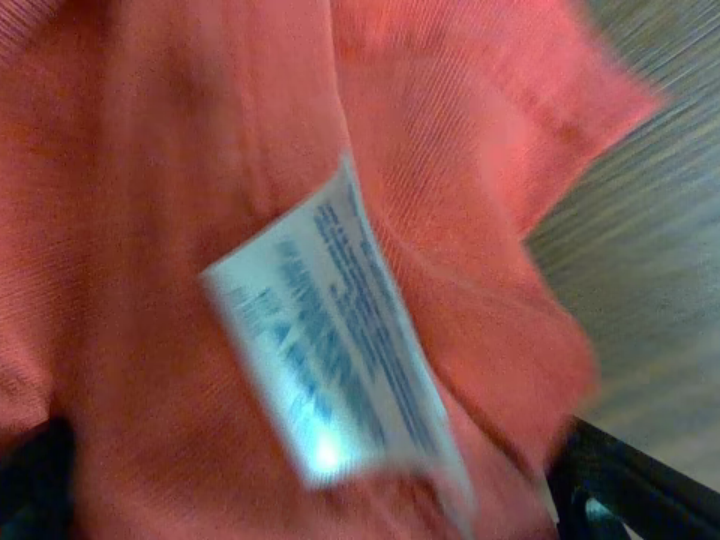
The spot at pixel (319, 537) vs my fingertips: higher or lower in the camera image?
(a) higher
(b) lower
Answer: (b) lower
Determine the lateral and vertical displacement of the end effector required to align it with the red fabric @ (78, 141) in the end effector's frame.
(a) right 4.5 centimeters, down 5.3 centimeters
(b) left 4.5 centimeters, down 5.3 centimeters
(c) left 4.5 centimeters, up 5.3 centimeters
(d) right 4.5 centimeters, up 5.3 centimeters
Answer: (c) left 4.5 centimeters, up 5.3 centimeters
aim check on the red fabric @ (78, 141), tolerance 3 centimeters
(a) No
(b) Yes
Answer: (a) No
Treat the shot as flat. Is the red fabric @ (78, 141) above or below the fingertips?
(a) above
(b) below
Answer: (a) above
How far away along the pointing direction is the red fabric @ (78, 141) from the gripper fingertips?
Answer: 2.5 centimeters
